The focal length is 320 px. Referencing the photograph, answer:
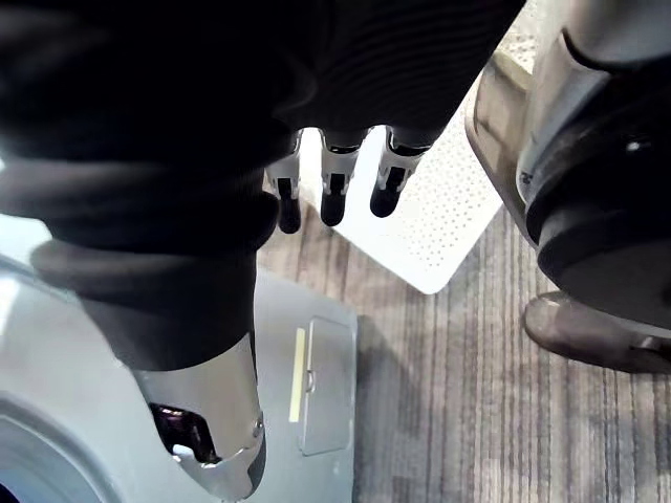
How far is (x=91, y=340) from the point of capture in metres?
0.217

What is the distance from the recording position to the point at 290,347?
36.4 cm

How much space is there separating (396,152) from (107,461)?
0.882 feet

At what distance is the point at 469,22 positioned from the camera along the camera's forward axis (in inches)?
2.30

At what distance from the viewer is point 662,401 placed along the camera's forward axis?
0.889ft

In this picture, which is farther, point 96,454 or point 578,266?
point 96,454

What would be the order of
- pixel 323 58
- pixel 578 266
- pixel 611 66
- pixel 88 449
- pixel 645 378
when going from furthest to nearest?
1. pixel 645 378
2. pixel 88 449
3. pixel 578 266
4. pixel 611 66
5. pixel 323 58

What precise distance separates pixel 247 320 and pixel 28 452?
0.721ft

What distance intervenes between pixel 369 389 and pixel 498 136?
0.363 meters

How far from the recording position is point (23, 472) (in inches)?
7.17

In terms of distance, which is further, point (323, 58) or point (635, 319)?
point (635, 319)

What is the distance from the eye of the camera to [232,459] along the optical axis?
8.2cm

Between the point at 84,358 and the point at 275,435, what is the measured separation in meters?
0.195

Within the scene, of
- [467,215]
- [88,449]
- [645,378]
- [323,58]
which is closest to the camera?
[323,58]

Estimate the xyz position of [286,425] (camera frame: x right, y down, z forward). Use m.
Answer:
(-0.044, 0.176, 0.342)

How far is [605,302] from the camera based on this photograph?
118 millimetres

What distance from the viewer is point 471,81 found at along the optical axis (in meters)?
0.074

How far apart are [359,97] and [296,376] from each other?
1.112ft

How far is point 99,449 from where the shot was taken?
0.213 meters

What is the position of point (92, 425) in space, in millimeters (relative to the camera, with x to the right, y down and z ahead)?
(-157, 110, 212)

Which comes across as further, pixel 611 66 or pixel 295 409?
pixel 295 409

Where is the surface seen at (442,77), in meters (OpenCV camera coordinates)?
(0.026, -0.041, 0.070)

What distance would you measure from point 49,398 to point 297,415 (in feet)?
0.751
